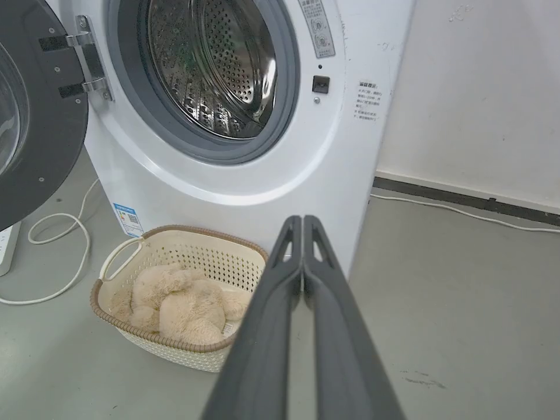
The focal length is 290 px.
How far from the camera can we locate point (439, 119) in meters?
0.82

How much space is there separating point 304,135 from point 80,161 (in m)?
1.14

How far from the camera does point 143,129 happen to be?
56.9cm

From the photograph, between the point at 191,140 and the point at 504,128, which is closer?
the point at 191,140

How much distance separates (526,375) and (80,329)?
92.6 cm

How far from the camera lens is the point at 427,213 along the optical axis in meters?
0.93

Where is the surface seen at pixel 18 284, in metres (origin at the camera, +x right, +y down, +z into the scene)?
(-0.648, 0.186, 0.720)

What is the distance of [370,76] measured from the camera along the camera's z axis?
34.1 centimetres

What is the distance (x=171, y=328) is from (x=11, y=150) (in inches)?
15.46

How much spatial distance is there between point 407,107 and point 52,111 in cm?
85.0

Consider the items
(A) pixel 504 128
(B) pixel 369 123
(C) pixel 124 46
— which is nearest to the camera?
(B) pixel 369 123

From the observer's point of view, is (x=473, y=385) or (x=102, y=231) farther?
(x=102, y=231)

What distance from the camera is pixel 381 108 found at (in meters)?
0.36

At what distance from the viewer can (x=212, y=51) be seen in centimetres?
71.7

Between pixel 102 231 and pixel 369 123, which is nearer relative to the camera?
pixel 369 123

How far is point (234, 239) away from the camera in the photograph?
621mm

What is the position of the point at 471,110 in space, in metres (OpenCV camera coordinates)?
(0.541, -0.282, 0.773)

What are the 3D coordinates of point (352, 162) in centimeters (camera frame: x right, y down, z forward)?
(10.5, -7.1, 41.7)

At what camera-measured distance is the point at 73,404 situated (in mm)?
516

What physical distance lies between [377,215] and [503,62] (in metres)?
0.53

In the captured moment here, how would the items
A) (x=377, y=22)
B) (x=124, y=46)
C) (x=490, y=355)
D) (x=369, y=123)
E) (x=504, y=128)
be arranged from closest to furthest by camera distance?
(x=377, y=22) → (x=369, y=123) → (x=124, y=46) → (x=490, y=355) → (x=504, y=128)

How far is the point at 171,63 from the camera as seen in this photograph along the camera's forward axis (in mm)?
608

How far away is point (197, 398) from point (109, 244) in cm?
50.5
